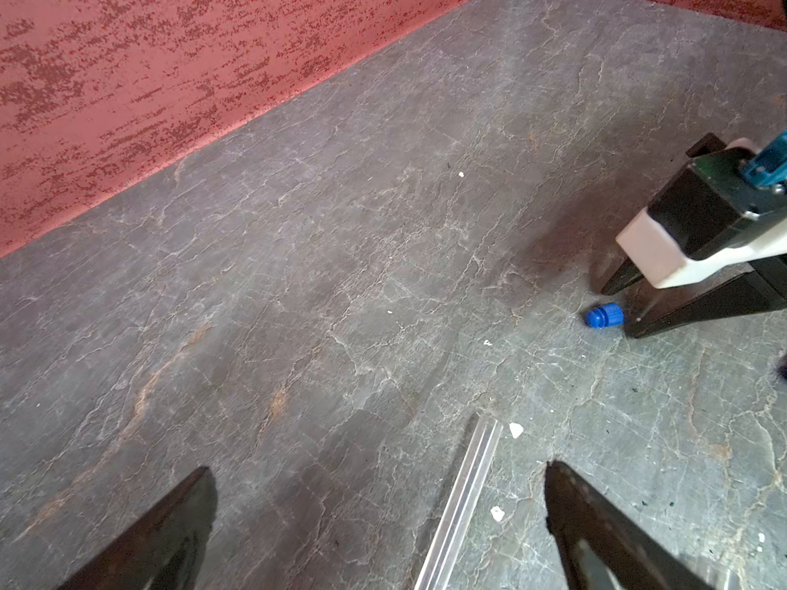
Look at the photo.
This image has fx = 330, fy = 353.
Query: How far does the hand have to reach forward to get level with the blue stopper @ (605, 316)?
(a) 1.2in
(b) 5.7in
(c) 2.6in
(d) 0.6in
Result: (b) 5.7in
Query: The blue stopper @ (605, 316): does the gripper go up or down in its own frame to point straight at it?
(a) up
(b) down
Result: (b) down
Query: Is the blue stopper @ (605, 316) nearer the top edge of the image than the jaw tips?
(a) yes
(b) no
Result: (a) yes
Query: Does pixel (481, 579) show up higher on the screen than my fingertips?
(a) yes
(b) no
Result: (b) no
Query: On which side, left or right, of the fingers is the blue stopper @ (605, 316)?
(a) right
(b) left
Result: (a) right
